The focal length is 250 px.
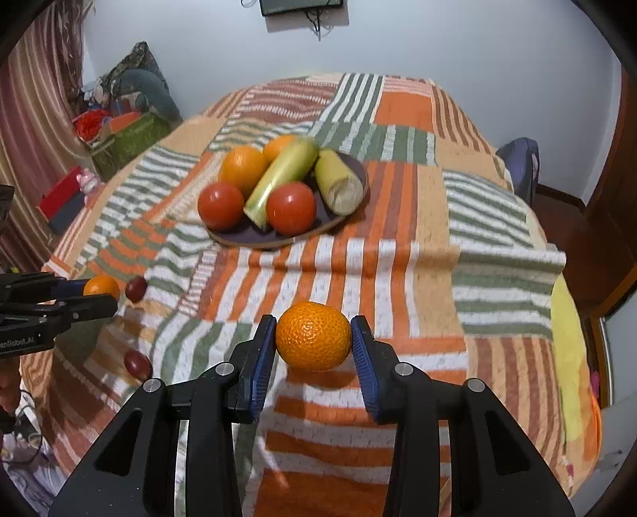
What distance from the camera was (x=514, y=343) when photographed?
0.127m

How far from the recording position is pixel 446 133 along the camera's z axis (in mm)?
366

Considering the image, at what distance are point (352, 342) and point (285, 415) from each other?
60 millimetres

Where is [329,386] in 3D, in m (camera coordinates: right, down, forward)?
(0.011, 0.074, 0.136)

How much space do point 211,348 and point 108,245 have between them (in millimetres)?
248

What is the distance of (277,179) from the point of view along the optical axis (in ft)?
0.754

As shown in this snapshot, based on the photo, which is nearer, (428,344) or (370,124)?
(428,344)

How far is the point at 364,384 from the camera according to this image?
81 millimetres

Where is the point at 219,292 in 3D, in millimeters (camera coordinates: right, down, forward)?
(-77, 24, 196)

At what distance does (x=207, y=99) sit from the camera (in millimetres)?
1180

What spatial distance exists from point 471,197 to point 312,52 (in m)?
1.217

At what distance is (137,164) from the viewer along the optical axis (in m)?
0.367

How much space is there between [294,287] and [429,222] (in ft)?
0.472

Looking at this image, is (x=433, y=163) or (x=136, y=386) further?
(x=433, y=163)

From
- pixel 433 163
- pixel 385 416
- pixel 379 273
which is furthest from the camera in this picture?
pixel 433 163

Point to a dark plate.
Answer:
(352, 163)

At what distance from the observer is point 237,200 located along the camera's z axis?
0.755 feet

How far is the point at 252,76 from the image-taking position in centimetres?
105.0
